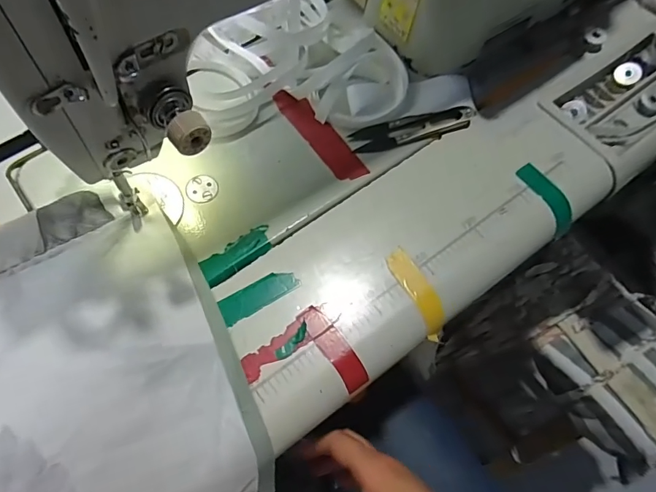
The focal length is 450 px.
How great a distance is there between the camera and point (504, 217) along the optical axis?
359 mm

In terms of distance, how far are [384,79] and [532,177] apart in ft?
0.48

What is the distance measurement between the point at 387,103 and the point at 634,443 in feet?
1.88

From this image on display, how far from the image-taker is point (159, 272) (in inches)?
11.78

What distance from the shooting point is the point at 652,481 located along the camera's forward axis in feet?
3.30

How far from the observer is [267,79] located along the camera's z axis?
1.253 feet

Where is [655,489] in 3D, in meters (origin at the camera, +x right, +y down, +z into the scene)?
(0.690, 0.521, 0.997)

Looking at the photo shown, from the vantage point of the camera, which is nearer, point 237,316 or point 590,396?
point 237,316

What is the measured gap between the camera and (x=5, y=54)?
16.1cm

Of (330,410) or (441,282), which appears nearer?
(330,410)

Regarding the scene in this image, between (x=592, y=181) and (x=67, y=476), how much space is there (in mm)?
428

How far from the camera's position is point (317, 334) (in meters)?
0.30

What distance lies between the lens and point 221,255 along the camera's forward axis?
1.051ft

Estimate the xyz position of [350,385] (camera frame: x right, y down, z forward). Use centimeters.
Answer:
(1.4, 9.4, 29.8)

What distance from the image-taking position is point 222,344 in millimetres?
290

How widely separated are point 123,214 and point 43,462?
0.18 meters

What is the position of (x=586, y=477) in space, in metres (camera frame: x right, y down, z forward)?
(0.552, 0.503, 0.997)

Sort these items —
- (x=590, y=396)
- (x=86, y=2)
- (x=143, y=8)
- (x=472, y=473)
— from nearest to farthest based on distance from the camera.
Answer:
(x=86, y=2)
(x=143, y=8)
(x=472, y=473)
(x=590, y=396)

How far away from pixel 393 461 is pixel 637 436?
490mm

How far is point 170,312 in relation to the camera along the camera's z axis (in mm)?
286

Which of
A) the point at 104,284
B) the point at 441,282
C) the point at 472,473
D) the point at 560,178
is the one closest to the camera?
the point at 104,284

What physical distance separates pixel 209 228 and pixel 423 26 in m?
0.23

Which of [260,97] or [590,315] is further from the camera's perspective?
[590,315]
